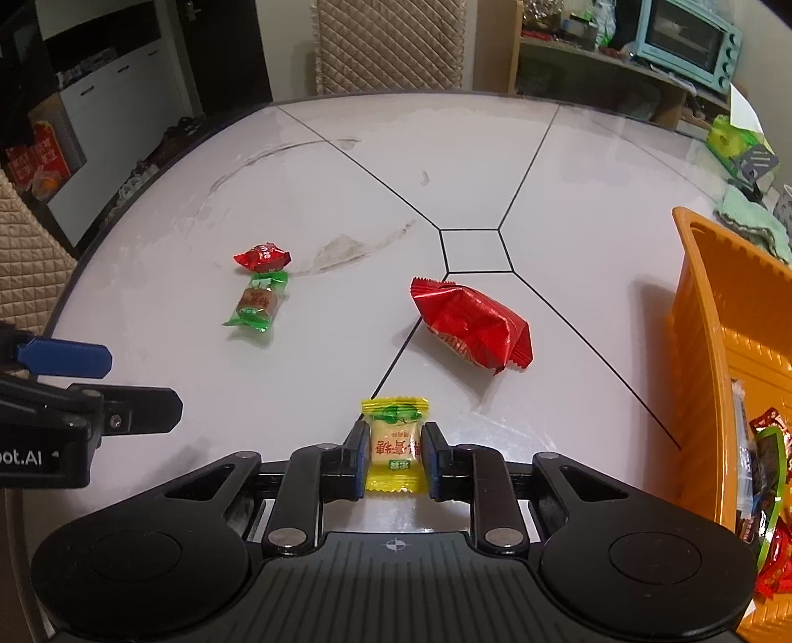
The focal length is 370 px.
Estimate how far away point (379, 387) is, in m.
0.193
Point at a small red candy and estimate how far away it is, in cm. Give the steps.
Location: (490, 336)
Edge pixels: (454, 350), (486, 295)
Apparent size = sqrt((486 - 454)**2 + (350 - 295)**2) = 64 px
Physical size ~ 3.2 cm
Distance from the camera = focal length * physical size / apparent size = 370 * 3.2 / 64 = 18.5 cm
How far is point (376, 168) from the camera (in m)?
0.318
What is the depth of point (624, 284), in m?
0.232
